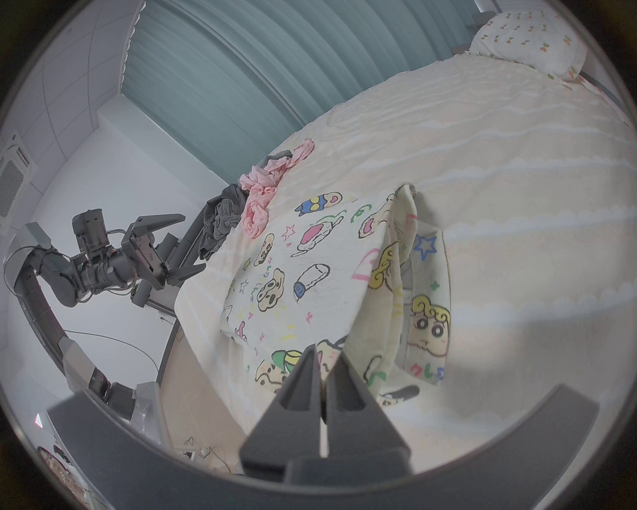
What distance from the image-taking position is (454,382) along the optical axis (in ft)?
0.244

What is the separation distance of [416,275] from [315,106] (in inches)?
63.77

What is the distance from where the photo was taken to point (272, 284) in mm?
161

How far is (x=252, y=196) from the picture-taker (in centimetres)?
52.2

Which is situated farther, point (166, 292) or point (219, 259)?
point (166, 292)

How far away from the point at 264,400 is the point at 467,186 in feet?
1.071

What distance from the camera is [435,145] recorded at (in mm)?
196

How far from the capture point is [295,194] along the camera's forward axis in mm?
402

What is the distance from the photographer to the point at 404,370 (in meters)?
0.098

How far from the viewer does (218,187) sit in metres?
2.228

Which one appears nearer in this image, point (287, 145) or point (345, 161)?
point (345, 161)

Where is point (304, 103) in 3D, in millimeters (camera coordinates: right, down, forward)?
(-113, -1271, 1139)

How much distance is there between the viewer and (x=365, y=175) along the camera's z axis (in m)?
0.259

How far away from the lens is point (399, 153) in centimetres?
23.4

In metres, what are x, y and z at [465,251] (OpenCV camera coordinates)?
(0.125, -0.004, 0.118)

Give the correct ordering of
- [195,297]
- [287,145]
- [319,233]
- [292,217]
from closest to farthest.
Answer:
[319,233]
[292,217]
[195,297]
[287,145]

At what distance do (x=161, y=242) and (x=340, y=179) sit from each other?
2531 millimetres

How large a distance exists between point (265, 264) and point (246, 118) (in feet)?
6.189

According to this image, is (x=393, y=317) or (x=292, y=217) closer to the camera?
(x=393, y=317)

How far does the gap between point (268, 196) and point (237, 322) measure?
16.11 inches

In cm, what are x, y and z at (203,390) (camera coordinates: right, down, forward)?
(-96.7, 113.7, 103.7)

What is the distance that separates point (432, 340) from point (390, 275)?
6.0cm

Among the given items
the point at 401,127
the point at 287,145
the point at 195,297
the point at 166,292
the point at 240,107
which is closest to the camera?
the point at 401,127
